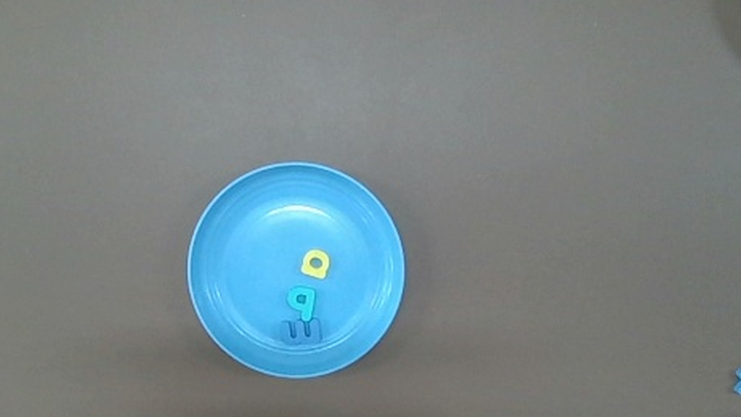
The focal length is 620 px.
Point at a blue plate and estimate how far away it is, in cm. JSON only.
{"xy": [294, 310], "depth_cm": 58.6}
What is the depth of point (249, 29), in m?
0.56
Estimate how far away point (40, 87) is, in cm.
56.7
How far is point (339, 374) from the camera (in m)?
0.60
